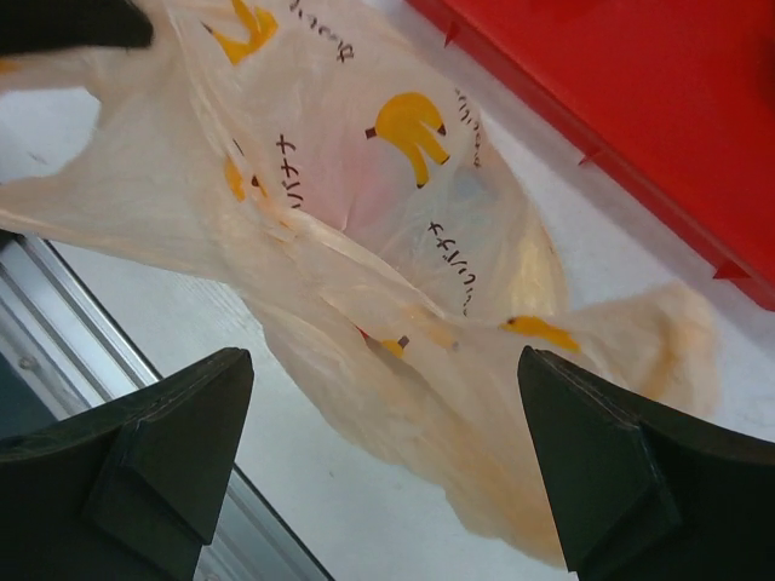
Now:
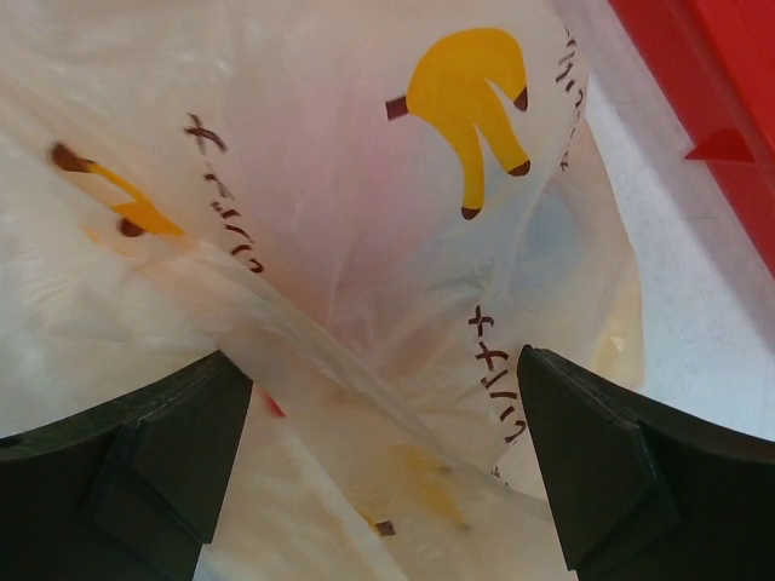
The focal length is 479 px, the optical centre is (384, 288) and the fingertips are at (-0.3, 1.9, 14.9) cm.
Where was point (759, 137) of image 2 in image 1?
[609, 146]
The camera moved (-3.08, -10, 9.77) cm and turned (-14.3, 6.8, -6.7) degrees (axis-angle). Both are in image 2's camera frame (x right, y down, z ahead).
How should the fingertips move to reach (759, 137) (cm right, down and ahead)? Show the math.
Match in image 1: (609, 146)
Lens distortion: small
Without the rotation = (609, 146) rotated by (14.3, -6.8, 6.7) degrees = (585, 41)
Parallax in x = 585 − 759 = -174 px
Pixels from centre = 585 − 384 = 201 px
Depth = (focal length × move right − pixels from centre × move ahead) ÷ parallax = (479 × (-3.08) − 201 × 9.77) ÷ (-174) = (-1475.32 − 1963.77) ÷ (-174) = -3439.09 ÷ (-174) = 19.8 cm
Right of the camera ≈ 15.8 cm
Down from the camera ≈ -6.4 cm
From the fingertips = (right, down, depth) − fingertips = (15.8, -6.4, 19.8) − (-0.3, 1.9, 14.9) = (16.1, -8.3, 4.9) cm
Between the fingers? no
